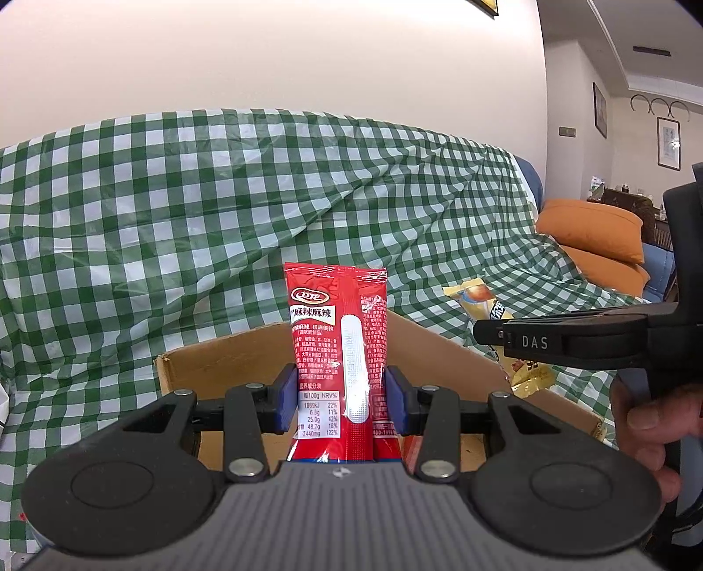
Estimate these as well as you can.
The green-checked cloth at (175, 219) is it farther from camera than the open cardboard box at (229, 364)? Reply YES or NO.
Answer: YES
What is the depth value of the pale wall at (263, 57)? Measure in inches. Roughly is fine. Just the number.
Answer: 25
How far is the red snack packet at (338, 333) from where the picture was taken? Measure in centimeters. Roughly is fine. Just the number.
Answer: 16
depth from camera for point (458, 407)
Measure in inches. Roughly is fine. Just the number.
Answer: 3
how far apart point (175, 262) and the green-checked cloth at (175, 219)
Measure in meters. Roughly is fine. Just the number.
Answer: 0.08
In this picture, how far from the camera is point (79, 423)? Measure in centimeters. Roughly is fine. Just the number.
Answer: 31
